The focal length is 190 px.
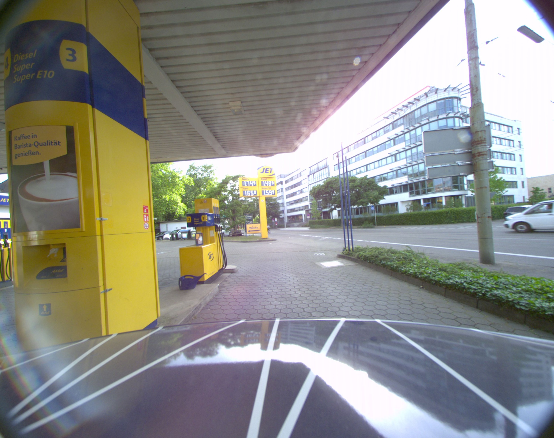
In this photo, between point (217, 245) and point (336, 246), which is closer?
point (217, 245)

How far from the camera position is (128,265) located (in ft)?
7.68

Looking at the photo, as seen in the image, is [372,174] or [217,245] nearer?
[217,245]

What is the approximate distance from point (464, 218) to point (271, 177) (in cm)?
2381

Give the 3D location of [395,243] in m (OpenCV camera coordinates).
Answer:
(7.68, 1.49, 12.76)

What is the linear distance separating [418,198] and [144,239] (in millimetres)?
41128

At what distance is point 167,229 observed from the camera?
1408 inches

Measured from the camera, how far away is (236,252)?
43.3 feet

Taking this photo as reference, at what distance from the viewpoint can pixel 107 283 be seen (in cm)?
204

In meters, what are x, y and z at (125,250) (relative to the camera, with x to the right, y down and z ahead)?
(-1.81, 0.35, 2.31)

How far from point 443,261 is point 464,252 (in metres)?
2.57

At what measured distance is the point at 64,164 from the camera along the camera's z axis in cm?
179

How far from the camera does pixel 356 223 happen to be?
121 feet

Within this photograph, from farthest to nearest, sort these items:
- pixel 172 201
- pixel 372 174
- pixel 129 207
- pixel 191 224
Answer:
pixel 372 174 → pixel 172 201 → pixel 191 224 → pixel 129 207

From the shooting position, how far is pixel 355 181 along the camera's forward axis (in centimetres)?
3139

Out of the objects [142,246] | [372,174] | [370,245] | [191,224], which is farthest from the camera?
[372,174]

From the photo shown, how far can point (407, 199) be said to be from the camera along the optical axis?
3569cm

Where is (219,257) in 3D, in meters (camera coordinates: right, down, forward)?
(-1.78, 1.11, 5.94)

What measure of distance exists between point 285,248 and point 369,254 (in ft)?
23.4

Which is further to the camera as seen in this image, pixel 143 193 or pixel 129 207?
pixel 143 193

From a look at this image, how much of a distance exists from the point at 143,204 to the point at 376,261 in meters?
6.02

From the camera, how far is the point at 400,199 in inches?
1454

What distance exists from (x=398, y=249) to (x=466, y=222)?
20477 mm
